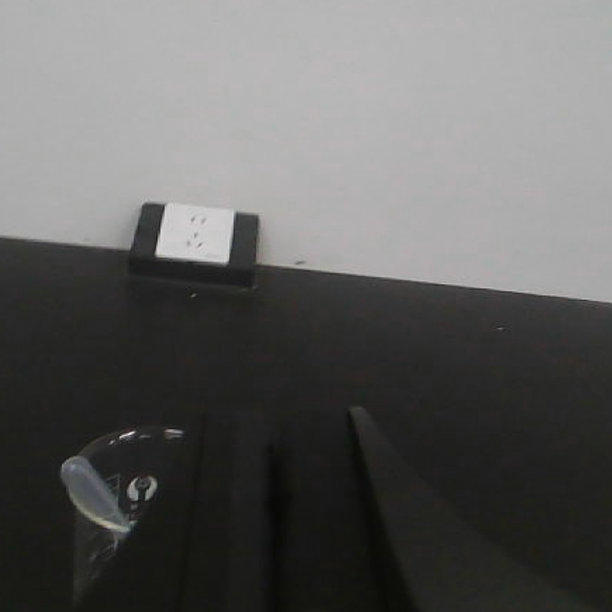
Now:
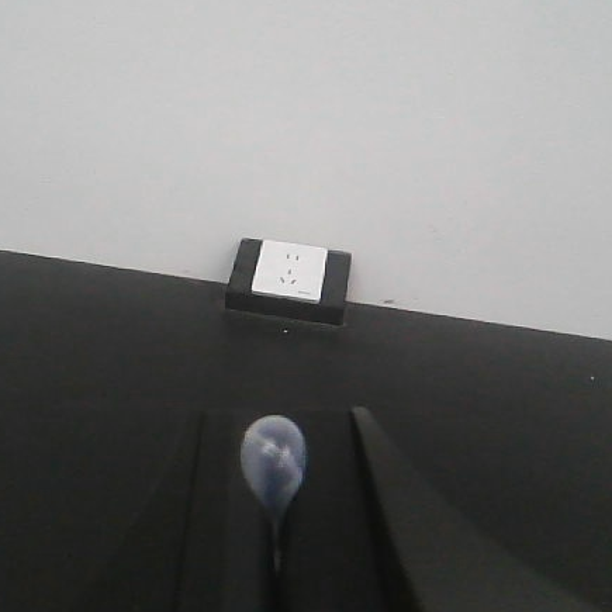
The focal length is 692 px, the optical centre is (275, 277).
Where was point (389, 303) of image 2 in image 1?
[300, 264]
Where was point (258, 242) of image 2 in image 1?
[161, 206]
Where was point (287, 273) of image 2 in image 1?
[193, 237]
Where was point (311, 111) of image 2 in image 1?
[211, 65]
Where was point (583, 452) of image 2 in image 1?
[492, 399]
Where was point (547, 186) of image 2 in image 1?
[452, 140]
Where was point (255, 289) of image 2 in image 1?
[159, 254]
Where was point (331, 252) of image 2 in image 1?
[238, 214]
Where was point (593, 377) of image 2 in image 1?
[499, 328]
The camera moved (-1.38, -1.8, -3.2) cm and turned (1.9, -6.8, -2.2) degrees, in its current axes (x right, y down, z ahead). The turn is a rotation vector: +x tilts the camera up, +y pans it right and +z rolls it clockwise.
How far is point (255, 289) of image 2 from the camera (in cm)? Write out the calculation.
Same point in image 1: (159, 254)
Lens distortion: small
Corrected for the turn = (159, 254) rotated by (-1.9, 6.8, 2.2) degrees = (243, 274)
Shift in y = 274 - 289 = -15 px
Pixels from centre = 274 - 277 = -3 px
Depth = (focal length * move down - pixels from centre * move ahead) / shift = (692 * (-1.8) - (-3) * (-3.2)) / (-15) = (-1245.6 - 9.6) / (-15) = -1255.2 / (-15) = 83.7 cm
